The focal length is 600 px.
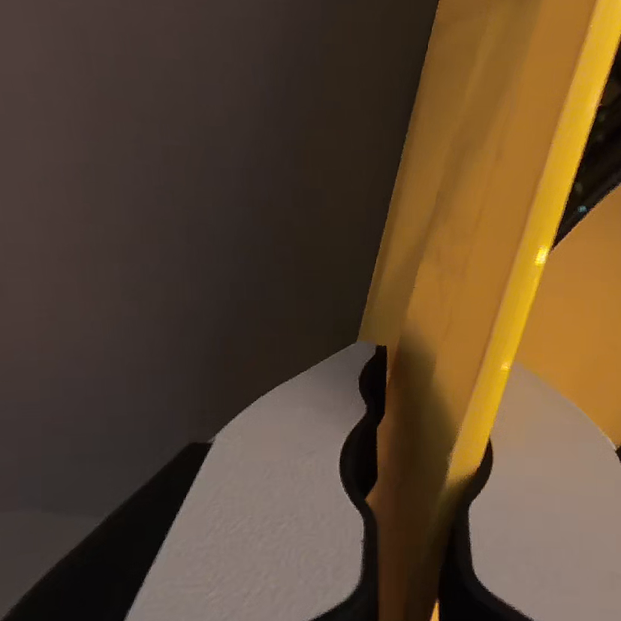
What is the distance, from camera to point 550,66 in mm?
79

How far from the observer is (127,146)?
16.4 centimetres

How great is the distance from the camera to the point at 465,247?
97 mm

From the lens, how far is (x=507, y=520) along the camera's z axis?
7.5 cm

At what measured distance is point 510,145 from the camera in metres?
0.087

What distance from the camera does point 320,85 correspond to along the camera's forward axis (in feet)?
0.547

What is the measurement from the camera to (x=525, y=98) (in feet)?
0.278

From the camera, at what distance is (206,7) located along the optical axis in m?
0.159

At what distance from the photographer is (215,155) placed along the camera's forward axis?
167 millimetres
